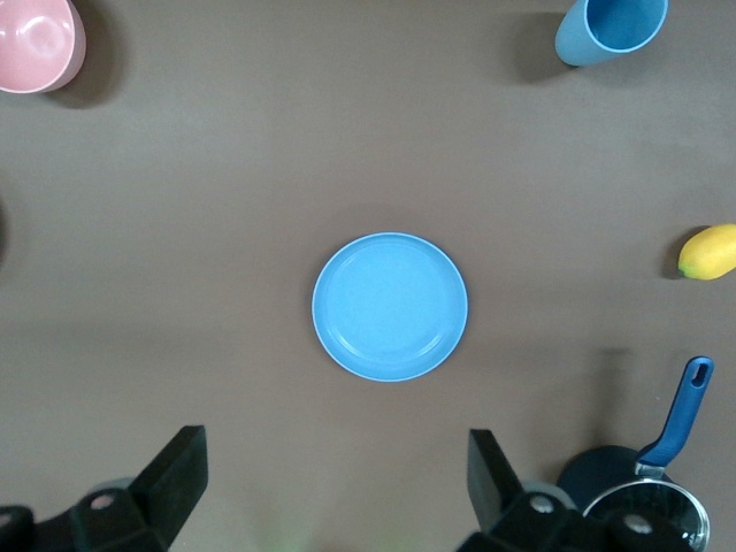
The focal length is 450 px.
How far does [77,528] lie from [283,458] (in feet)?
1.937

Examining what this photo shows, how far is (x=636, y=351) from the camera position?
0.608 metres

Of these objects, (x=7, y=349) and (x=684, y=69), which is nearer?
(x=684, y=69)

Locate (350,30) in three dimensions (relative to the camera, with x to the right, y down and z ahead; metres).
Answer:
(-0.025, -0.294, 0.525)

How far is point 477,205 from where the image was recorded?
0.567 m

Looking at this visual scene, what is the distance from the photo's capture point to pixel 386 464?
64.7 cm

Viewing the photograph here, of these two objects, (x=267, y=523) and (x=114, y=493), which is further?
(x=267, y=523)

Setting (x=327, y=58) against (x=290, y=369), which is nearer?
(x=327, y=58)

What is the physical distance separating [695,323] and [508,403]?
0.273 metres

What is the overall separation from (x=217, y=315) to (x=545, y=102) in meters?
0.501

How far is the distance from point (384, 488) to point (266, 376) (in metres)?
0.244

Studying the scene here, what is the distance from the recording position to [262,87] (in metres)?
0.539

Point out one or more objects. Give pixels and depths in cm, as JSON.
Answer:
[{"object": "blue plate", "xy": [390, 306], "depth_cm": 58.6}]

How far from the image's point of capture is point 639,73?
0.533 meters

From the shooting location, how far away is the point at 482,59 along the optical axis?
1.741 ft

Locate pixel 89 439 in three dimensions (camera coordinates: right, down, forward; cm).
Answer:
(-41.1, 23.6, 64.2)

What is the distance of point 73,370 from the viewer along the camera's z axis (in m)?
0.619

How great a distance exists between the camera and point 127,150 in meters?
0.555
